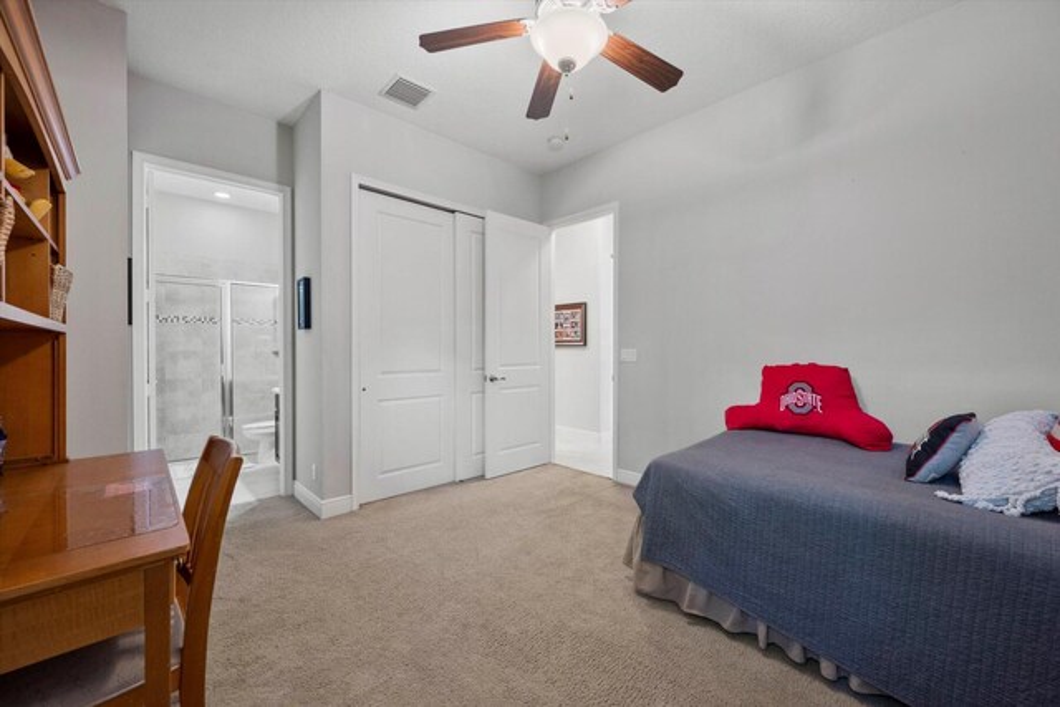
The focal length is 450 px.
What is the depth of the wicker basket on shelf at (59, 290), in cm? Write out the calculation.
Opposite edges: (63, 264), (58, 321)
True size ≈ 21.6 cm
Size in pixels = √((63 - 58)² + (321 - 264)²) = 57 px
Distance from the camera = focal length × true size / size in pixels = 450 × 21.6 / 57 = 170.5 cm
